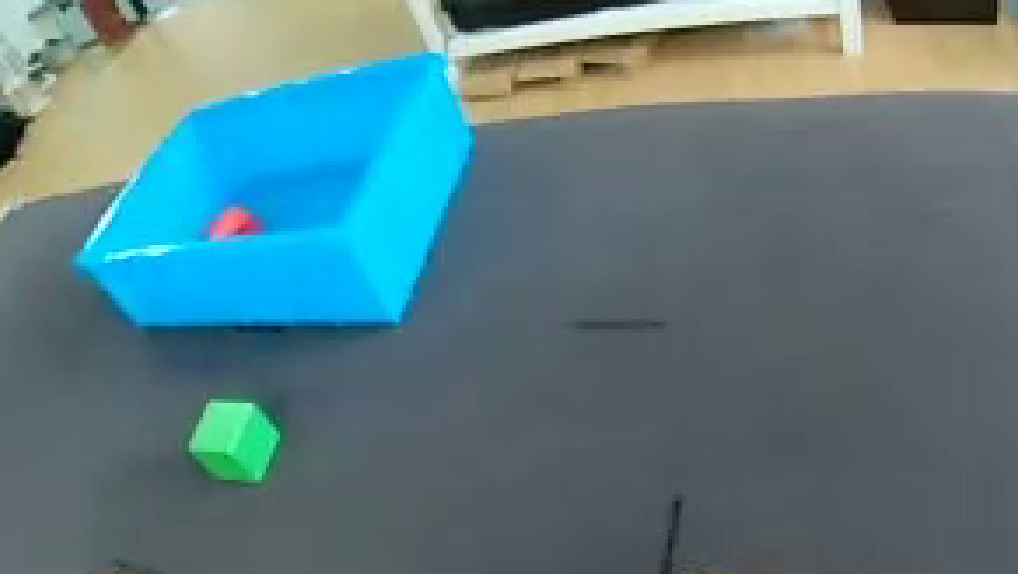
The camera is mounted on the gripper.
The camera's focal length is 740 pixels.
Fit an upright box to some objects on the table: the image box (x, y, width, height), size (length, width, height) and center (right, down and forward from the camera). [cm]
- green cube: [189, 399, 91, 84]; [3.4, 3.3, 2.8]; [-13.4, 8.1, 35.0] cm

